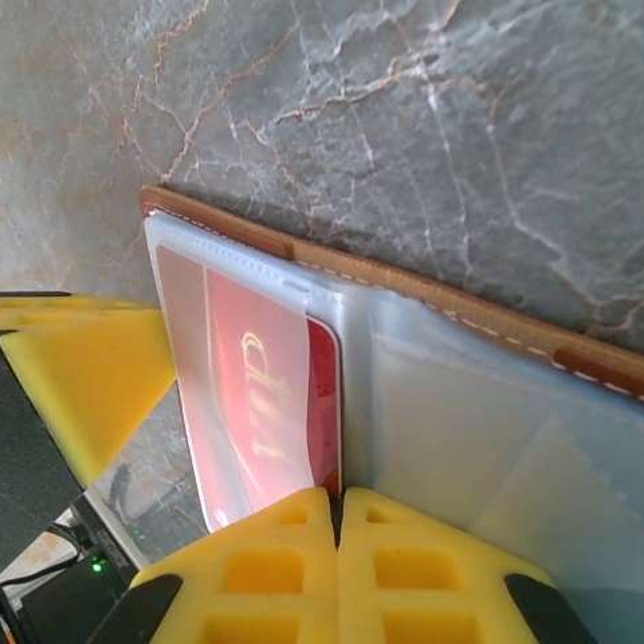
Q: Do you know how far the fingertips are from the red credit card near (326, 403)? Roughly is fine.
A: 2 cm
